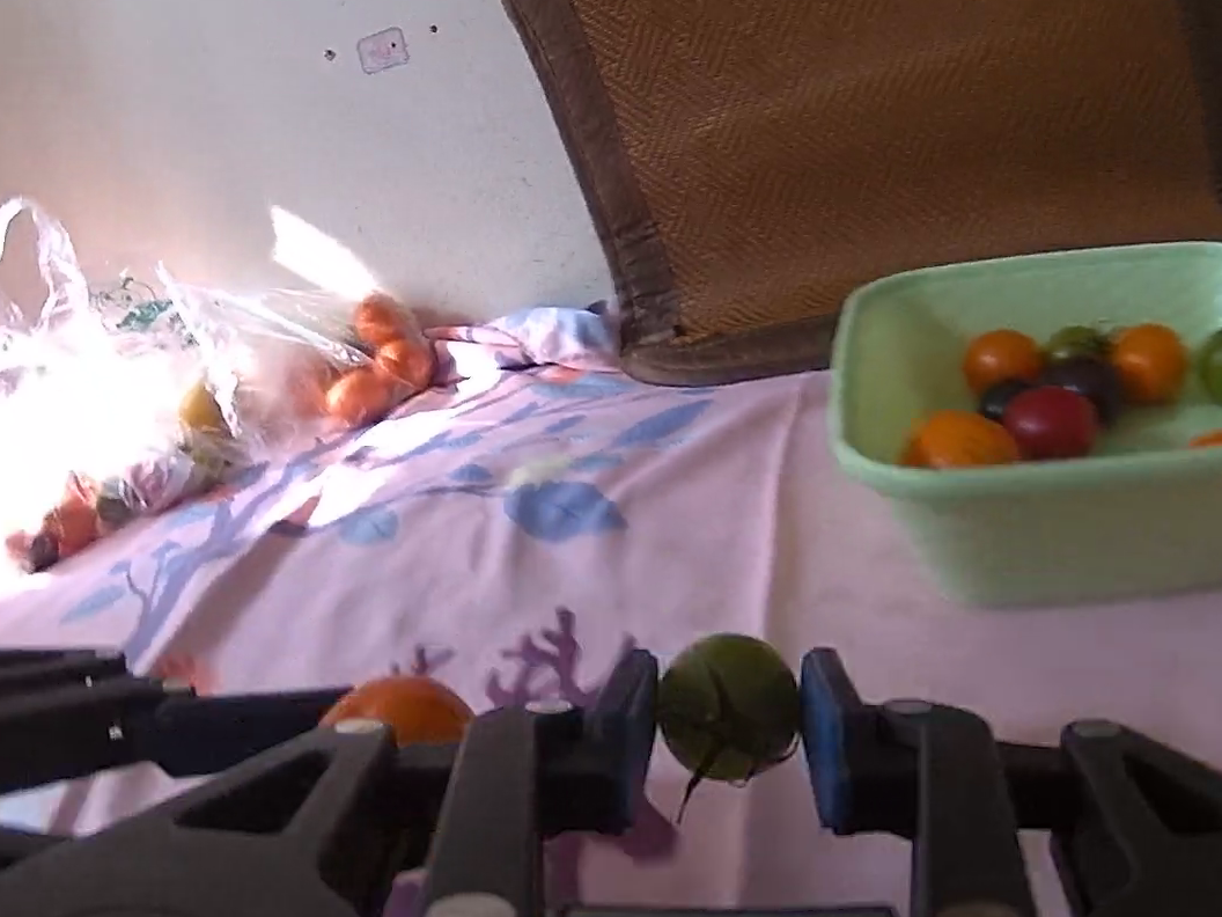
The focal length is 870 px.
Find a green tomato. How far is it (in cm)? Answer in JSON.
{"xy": [728, 720], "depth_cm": 12.9}
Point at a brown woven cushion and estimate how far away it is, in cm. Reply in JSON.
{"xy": [884, 60], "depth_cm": 41.3}
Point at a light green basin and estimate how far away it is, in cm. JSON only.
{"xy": [1127, 523], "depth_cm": 19.3}
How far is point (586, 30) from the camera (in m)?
0.432
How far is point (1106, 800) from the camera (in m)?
0.072
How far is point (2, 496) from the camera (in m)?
0.416
